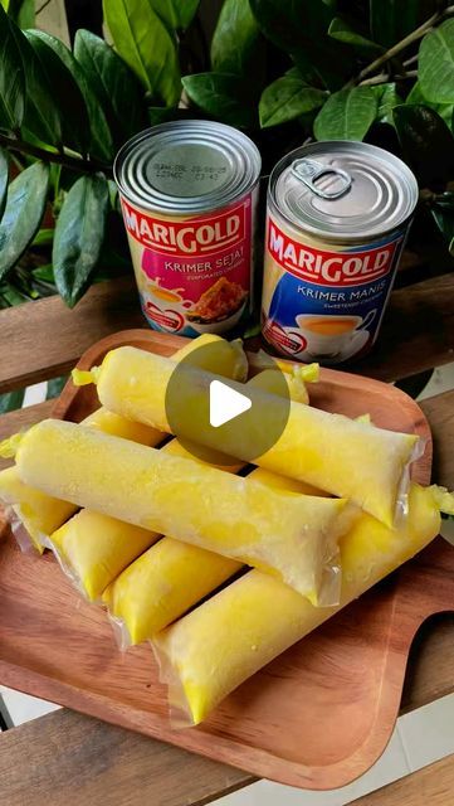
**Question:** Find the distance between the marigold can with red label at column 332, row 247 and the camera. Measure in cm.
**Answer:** About 49.2 cm

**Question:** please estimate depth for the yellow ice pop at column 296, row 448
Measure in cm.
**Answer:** About 49.3 cm

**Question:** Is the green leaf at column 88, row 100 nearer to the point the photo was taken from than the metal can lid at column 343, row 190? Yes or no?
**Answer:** No

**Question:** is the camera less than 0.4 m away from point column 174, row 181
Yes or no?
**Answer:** No

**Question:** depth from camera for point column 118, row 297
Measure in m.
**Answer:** About 0.632 m

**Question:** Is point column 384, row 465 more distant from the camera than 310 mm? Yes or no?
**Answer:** Yes

